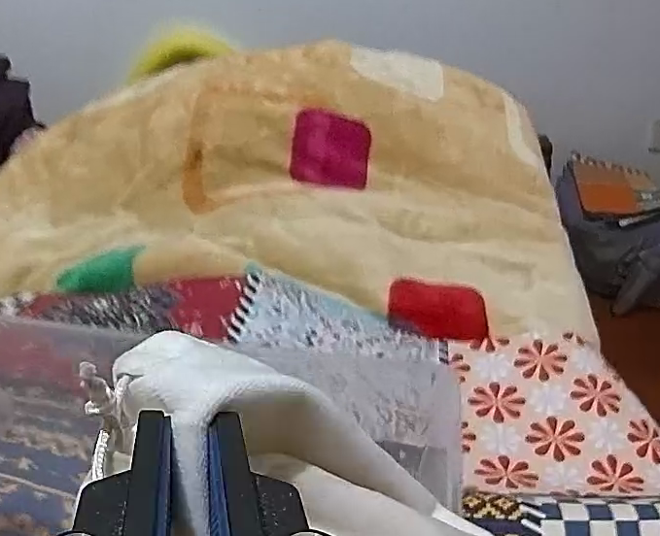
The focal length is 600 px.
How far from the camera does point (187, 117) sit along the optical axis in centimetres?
65.1

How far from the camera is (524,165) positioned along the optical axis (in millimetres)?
675

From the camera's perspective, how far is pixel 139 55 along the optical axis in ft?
4.620

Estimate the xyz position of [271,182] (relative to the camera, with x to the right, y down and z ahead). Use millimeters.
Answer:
(-60, -90, 628)

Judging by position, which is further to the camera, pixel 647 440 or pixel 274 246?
pixel 274 246

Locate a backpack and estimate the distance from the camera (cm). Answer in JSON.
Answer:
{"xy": [643, 235], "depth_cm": 118.7}

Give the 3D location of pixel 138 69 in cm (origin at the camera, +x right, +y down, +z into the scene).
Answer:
(-46.7, -51.3, 141.6)

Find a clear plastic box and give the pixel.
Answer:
[420,410]

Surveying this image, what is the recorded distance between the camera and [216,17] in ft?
4.459

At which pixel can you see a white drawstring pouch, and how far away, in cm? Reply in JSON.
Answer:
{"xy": [293, 428], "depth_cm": 13.0}

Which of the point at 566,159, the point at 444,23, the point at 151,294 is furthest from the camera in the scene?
the point at 566,159

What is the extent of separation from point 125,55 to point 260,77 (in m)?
0.907

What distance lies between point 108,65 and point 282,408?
1.511m

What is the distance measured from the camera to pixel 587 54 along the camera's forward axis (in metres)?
1.381

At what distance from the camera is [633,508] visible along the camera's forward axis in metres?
0.270

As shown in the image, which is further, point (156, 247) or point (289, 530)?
point (156, 247)

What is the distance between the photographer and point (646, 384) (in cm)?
109.5

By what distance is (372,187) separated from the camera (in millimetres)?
631

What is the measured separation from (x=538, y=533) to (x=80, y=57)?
4.993 feet

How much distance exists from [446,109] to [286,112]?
0.190 metres
